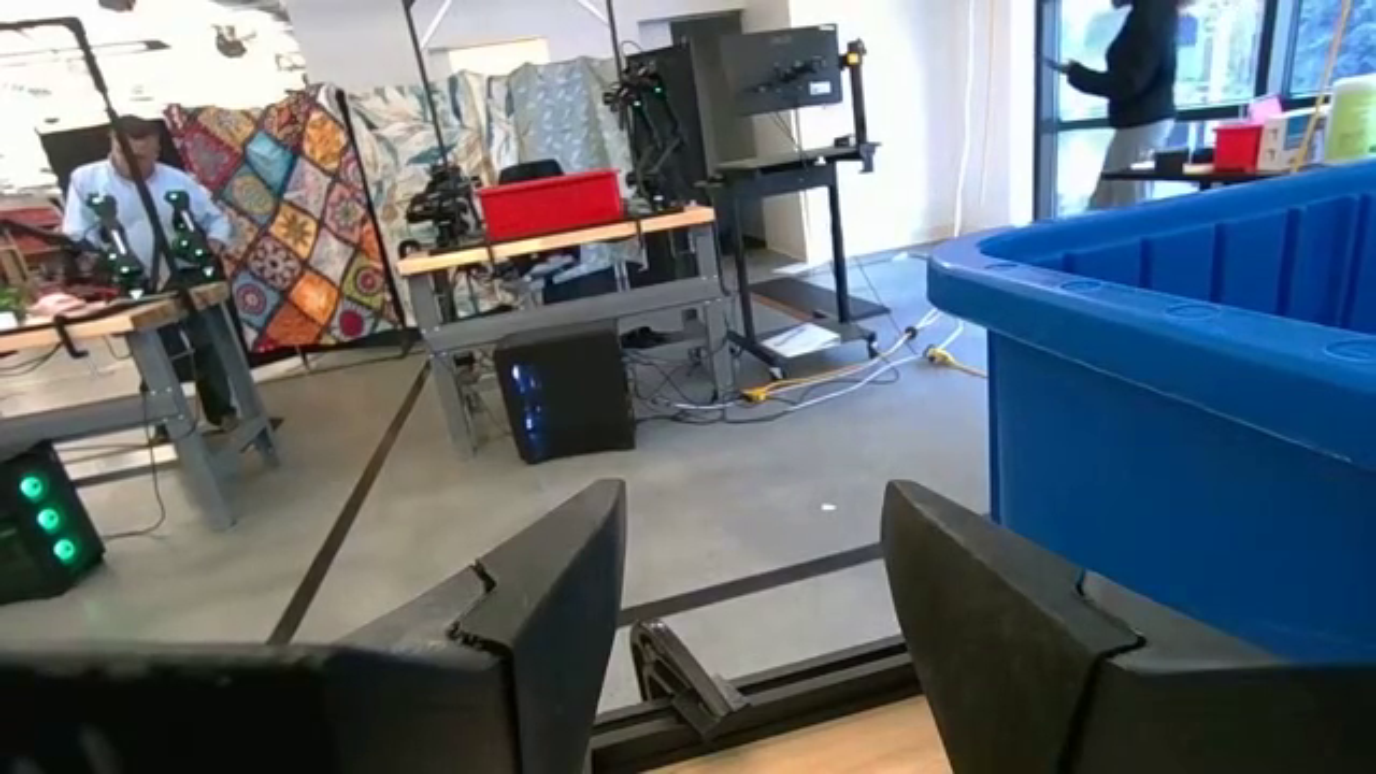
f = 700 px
Give me the width of the red box at <551, 205>, please. Tell me briefly.
Around 19cm across.
the red box at <551, 205> or the bin at <1250, 267> nearer to camera
Tell me briefly.
The nearer one is the bin.
Give me the longest visible dimension of the red box at <551, 205>. Tell me briefly.
Roughly 53cm at its longest.
Checking: how far is the red box at <551, 205> from the bin at <1250, 267>? Tell me briefly.
About 262cm apart.
